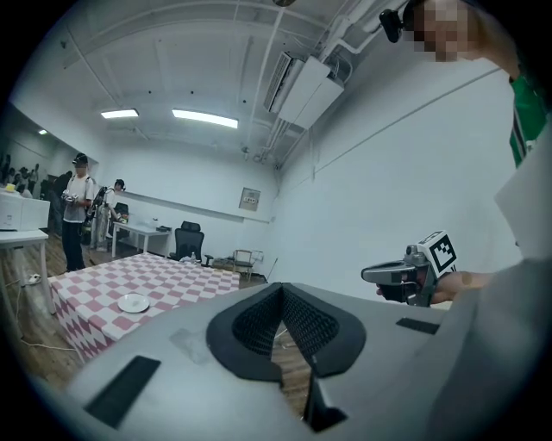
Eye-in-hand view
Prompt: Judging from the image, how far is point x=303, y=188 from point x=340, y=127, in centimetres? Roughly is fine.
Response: Around 101 centimetres

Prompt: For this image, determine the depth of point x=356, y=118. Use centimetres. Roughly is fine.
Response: Around 106 centimetres

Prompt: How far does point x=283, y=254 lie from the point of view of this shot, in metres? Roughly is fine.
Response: Around 2.20 metres

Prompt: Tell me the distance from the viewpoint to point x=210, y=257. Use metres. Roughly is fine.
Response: Around 1.87 metres

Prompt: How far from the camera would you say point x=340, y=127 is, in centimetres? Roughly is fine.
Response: Around 133 centimetres

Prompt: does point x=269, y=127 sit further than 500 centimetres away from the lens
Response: No

